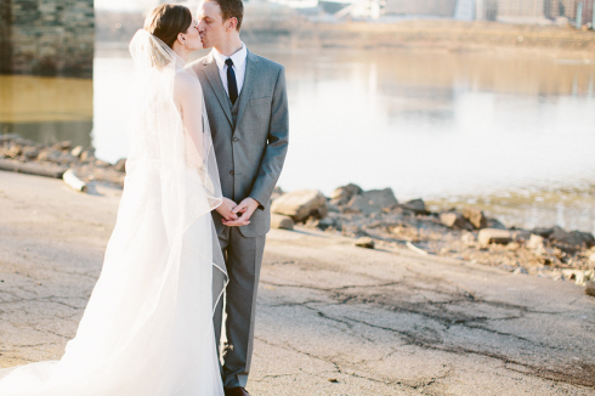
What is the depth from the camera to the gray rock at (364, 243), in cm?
641.4
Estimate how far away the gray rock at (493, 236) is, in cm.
745.7
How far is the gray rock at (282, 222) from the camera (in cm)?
710.5
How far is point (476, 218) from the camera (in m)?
8.711
